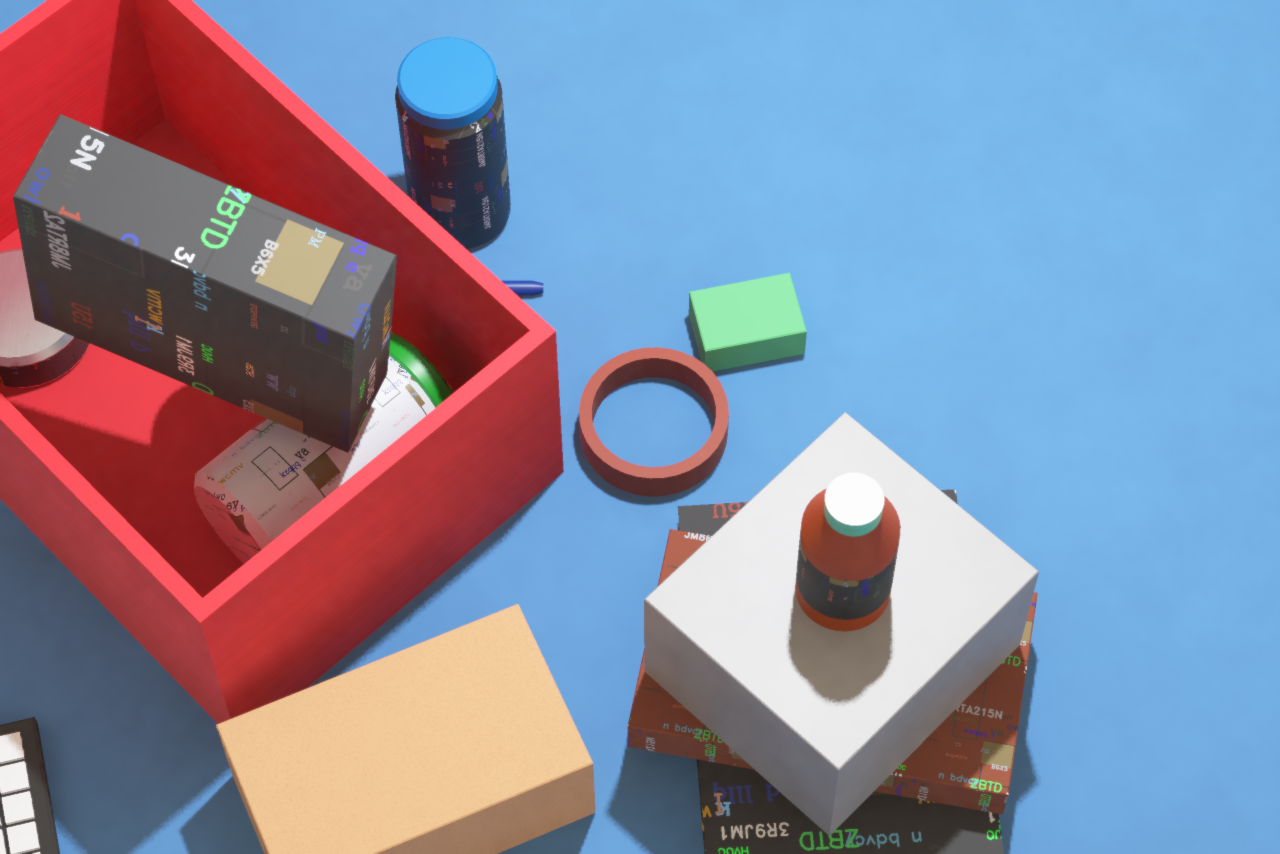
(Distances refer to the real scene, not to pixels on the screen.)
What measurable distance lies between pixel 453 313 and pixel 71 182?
0.268 metres

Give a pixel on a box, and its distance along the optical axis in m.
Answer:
(205,282), 1.576 m

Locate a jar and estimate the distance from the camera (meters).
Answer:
[454,138], 1.789 meters

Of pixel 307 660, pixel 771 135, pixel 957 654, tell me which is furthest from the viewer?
pixel 771 135

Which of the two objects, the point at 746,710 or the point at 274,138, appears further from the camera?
the point at 274,138

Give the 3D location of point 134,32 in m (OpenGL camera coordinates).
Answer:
(-0.315, 0.246, -1.859)

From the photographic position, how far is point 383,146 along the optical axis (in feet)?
6.372

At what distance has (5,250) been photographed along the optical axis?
1.901 metres

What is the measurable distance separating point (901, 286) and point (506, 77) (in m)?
0.301

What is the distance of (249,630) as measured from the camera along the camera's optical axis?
1645mm

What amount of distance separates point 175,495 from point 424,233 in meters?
0.245

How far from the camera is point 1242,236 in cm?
190.7

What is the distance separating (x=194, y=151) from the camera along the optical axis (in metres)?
1.937

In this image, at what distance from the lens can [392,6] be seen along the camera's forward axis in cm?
199.6

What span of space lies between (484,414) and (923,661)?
0.938 ft

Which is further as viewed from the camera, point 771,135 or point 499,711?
point 771,135

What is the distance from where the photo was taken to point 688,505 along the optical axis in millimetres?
1790

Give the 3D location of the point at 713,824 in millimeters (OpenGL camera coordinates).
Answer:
(42, -225, -1692)

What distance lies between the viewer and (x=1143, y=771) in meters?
1.731
